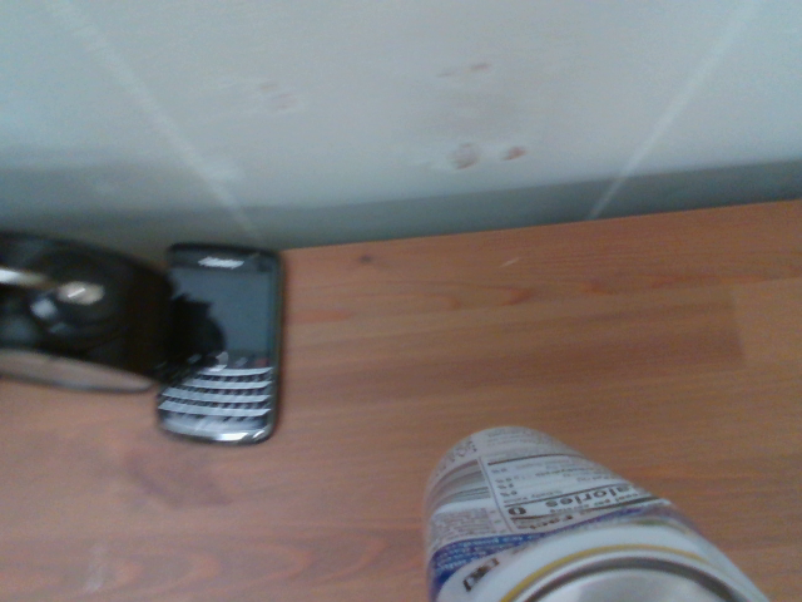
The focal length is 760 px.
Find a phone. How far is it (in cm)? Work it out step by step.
Pixel: (227, 297)
Endpoints: (214, 440), (229, 247)
Size in the image = sqrt((229 - 214)^2 + (440 - 247)^2) = 194 px
True size: about 11.0 cm
Distance from the camera = focal length * true size / size in the image = 760 * 11.0 / 194 = 43.1 cm
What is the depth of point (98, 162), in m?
0.416
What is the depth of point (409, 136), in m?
0.406
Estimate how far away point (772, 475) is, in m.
0.408
